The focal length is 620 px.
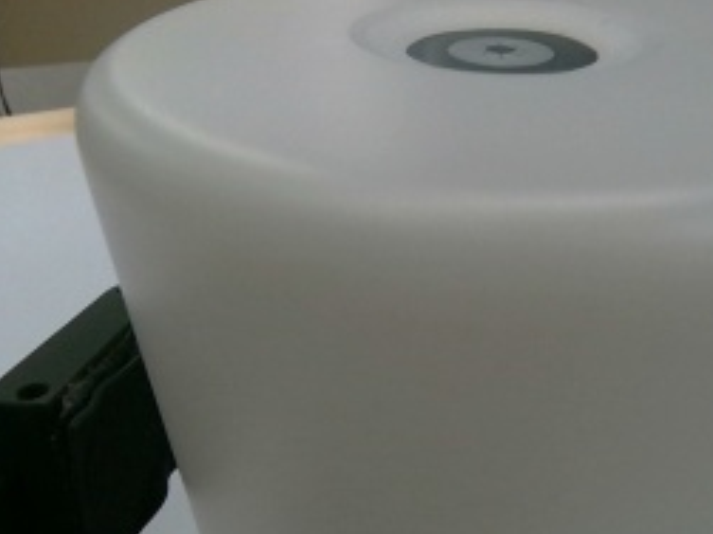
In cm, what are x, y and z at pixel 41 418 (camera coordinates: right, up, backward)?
(-3.3, -1.6, -6.7)

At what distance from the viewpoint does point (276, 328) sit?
0.047 meters

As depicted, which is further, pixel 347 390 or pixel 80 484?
pixel 80 484

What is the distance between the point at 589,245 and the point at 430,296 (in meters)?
0.011

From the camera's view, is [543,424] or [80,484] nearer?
[543,424]

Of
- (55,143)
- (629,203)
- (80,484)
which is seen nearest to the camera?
(629,203)

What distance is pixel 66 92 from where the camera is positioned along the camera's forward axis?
155.9 cm

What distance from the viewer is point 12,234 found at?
293mm

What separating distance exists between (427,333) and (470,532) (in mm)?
19

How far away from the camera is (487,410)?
1.76 inches

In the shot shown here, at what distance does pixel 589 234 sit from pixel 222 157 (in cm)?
2.7

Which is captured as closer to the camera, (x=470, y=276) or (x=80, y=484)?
(x=470, y=276)

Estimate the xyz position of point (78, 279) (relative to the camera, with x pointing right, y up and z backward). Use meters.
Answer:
(-0.117, -0.006, -0.269)

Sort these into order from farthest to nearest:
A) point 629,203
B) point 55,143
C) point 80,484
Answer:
1. point 55,143
2. point 80,484
3. point 629,203

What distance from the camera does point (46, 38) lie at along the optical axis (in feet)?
4.783

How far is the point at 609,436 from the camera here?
1.79 inches

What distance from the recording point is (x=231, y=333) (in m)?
0.050

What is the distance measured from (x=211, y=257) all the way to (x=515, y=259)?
23 millimetres

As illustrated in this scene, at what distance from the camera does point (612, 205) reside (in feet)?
0.135

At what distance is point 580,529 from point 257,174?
3.9 cm

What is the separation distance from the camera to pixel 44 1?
55.78 inches

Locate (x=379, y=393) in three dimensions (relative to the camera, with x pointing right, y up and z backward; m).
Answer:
(0.002, -0.010, -0.046)

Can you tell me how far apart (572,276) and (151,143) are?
34 mm
